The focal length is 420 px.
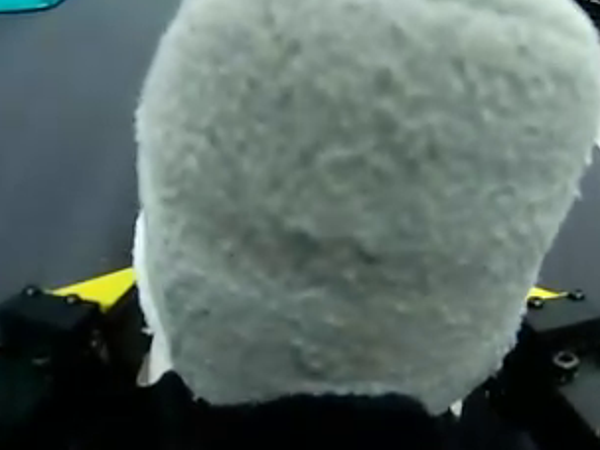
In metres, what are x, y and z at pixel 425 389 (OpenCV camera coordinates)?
(0.020, 0.028, 0.062)

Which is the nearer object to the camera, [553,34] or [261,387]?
[553,34]

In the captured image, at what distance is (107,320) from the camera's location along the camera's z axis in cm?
7.9

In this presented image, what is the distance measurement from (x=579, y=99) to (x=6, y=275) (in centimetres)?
16.9

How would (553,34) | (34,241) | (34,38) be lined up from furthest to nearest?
(34,38), (34,241), (553,34)

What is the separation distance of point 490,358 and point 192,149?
0.189 ft

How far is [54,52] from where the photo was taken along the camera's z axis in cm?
22.9

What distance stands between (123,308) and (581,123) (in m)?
0.091

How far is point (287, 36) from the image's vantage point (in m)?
0.040

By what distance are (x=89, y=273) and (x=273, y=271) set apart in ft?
0.350

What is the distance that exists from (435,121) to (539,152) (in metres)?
0.015

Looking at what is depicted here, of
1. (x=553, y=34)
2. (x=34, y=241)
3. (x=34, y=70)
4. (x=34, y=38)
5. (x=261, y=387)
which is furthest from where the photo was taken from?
(x=34, y=38)

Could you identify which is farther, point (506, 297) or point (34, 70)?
point (34, 70)

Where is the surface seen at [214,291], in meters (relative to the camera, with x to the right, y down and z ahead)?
(-0.012, 0.009, 0.056)

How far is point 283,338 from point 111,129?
165mm

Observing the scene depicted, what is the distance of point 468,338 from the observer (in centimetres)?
5.8

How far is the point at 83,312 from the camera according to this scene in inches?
2.86

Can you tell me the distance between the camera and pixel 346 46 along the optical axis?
0.040 metres

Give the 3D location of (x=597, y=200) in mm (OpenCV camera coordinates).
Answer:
(152, -4, 175)

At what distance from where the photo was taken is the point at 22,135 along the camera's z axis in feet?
0.571

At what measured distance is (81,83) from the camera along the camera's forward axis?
207mm

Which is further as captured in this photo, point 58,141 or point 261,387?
point 58,141

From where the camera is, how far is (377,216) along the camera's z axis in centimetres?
4.8
